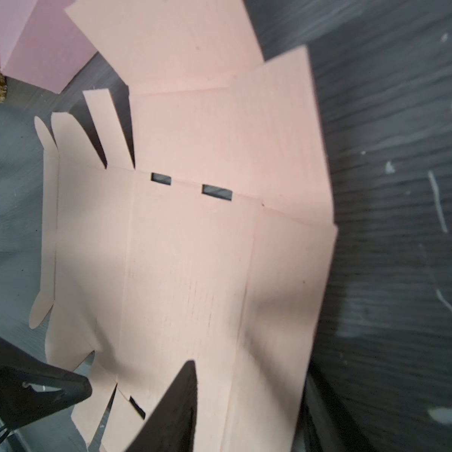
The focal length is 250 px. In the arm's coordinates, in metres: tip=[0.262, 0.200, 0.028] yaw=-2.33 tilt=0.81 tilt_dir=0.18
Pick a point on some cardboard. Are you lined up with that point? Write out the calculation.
Cardboard: at (189, 275)
Spot straight below the gripper: (262, 362)
Gap right in the picture ~ -0.042 m
Gap up in the picture ~ 0.029 m
Picture right, in the arm's axes = (cos(yaw), sin(yaw)) = (cos(-2.33), sin(-2.33)) = (-0.688, -0.725)
Picture up, in the arm's axes = (-sin(yaw), cos(yaw)) = (0.725, -0.688)
Move = gap right * picture right + gap up * picture up = -0.042 * (-0.688, -0.725) + 0.029 * (0.725, -0.688) = (0.050, 0.010) m
New position = tip + move = (0.262, 0.200) + (0.050, 0.010) = (0.312, 0.210) m
Distance to move = sqrt(0.050**2 + 0.010**2) = 0.051 m
Lined up (within 0.02 m)? 0.051 >= 0.02, so no
